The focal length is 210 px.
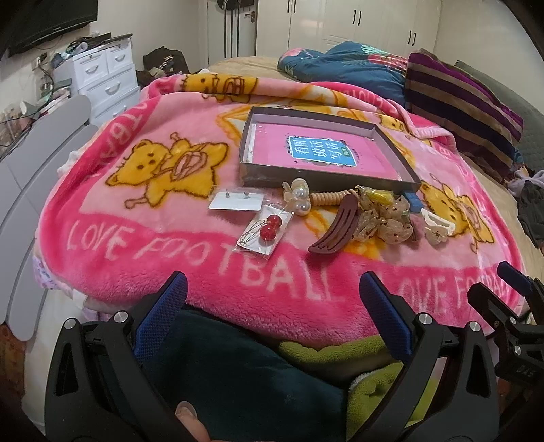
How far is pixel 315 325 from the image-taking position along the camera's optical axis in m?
0.17

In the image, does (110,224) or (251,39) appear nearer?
(110,224)

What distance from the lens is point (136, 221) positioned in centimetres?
24.1

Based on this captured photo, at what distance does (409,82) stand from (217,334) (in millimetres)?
880

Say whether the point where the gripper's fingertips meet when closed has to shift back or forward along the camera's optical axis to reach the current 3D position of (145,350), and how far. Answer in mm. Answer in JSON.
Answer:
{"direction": "back", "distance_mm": 71}

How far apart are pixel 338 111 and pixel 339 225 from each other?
439 millimetres

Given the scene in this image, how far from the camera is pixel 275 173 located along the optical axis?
27.9 centimetres

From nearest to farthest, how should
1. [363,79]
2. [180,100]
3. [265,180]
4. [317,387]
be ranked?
[317,387] → [265,180] → [180,100] → [363,79]

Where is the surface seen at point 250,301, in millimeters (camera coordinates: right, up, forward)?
(-19, -74, 172)

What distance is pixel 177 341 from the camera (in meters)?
0.14

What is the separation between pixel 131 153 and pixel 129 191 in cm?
12.5

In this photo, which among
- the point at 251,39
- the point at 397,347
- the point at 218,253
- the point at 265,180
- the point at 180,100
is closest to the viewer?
the point at 397,347

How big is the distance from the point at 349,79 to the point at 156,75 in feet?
5.36

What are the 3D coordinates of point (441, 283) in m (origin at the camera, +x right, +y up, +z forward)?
(0.232, -0.091, 0.205)

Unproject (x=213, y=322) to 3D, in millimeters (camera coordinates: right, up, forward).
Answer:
(-52, -93, 163)

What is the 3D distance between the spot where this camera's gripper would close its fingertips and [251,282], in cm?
6.2

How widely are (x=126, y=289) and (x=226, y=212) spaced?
153 mm

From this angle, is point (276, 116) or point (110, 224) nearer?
point (110, 224)

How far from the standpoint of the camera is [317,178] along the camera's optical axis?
0.28 m

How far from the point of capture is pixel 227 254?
20.8 cm

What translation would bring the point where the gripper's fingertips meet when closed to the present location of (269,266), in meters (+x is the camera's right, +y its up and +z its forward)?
(-0.002, -0.015, 0.077)

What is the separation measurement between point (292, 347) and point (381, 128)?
0.58 meters

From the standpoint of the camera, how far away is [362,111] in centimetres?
53.4

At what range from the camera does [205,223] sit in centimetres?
24.4

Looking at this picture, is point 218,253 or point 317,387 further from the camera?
point 218,253

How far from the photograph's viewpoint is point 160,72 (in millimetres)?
1330

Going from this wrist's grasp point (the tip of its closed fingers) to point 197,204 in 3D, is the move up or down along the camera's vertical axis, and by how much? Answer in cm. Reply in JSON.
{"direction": "up", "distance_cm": 5.2}
